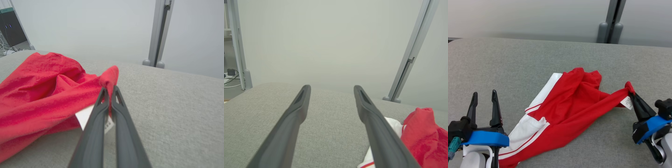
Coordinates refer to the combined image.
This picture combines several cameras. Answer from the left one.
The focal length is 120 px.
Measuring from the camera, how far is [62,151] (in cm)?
14.7

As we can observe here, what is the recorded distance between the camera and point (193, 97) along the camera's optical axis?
0.694ft

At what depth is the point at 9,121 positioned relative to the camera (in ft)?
0.400

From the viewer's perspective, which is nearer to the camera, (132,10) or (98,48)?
(132,10)

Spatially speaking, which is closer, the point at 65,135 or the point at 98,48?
the point at 65,135

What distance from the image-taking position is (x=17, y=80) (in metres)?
0.176

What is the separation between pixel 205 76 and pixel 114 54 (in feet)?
1.505

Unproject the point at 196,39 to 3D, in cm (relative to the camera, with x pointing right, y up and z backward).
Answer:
(33.6, 18.0, -44.6)

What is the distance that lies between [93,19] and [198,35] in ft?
1.586

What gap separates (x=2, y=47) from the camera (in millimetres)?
1664

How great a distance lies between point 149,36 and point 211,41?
24.0cm

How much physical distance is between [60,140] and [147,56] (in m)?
0.536

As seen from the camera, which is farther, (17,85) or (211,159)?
(17,85)

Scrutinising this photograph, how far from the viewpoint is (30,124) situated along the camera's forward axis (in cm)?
11.1

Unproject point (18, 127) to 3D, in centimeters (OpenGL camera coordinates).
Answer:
(-9.5, -4.4, -11.2)

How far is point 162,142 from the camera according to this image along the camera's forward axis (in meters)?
0.149

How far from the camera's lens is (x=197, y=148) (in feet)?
0.462

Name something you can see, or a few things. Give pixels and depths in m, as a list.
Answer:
- fabric (32,93): 0.177 m
